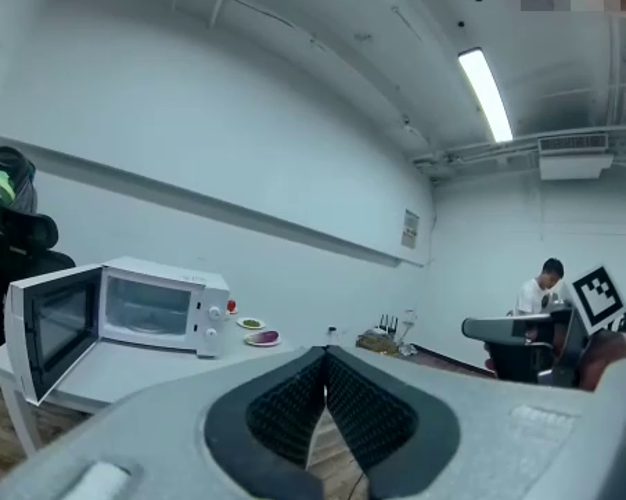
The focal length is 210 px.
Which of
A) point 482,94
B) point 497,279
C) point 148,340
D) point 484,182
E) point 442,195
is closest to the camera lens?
point 148,340

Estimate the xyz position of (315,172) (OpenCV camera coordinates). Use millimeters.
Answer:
(15, -779, 2019)

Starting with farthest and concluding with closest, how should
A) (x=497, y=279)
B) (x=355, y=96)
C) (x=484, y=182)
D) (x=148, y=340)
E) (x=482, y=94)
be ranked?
(x=484, y=182)
(x=497, y=279)
(x=355, y=96)
(x=482, y=94)
(x=148, y=340)

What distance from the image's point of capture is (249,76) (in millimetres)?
1558

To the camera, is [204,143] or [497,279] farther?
[497,279]

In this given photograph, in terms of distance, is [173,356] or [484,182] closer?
[173,356]

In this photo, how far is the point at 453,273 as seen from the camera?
9.652 ft

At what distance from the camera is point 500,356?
18.1 centimetres

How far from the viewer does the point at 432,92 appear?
1847 mm

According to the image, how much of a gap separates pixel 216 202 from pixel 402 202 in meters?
2.438

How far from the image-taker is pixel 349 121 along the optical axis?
222.5 cm

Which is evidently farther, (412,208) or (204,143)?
(412,208)

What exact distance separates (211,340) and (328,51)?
2372 millimetres

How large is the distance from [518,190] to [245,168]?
144.47 inches

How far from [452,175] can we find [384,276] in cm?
217.6

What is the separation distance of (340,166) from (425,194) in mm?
1966

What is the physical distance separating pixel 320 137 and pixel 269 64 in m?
0.919

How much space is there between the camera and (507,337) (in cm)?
16.9

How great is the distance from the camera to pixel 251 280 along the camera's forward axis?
1898mm

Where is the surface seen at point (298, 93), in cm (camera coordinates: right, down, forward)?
(-17.1, -159.8, 183.8)

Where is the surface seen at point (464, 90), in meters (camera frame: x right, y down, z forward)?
(1.675, -1.798, 1.647)

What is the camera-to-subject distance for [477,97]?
1293 millimetres

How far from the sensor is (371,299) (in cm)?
281.4
